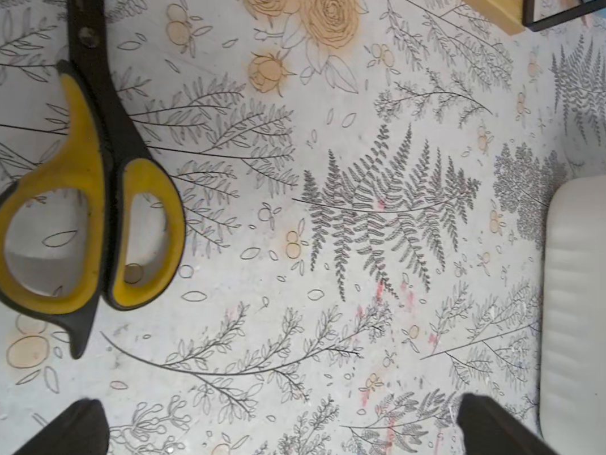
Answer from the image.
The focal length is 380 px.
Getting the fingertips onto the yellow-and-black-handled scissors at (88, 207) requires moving 2.7 in left, 0.9 in up and 2.4 in forward.
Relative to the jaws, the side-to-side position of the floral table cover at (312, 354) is 0.8 in right.
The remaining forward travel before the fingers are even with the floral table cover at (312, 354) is 3.2 in.
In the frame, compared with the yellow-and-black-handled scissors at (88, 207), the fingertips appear lower.
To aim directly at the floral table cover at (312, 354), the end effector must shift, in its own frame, down.
